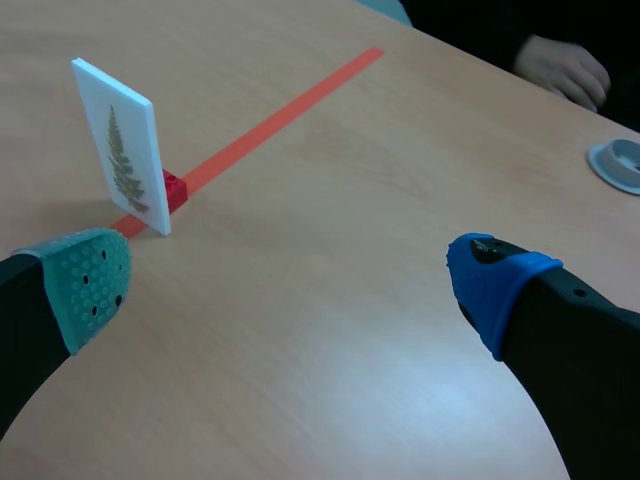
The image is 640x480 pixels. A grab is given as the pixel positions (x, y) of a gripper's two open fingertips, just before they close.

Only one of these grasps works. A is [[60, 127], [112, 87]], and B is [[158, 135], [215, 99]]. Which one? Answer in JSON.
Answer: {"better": "A", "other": "finger_hits_object"}

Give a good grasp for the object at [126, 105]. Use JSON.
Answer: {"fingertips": [[79, 133], [157, 112]]}

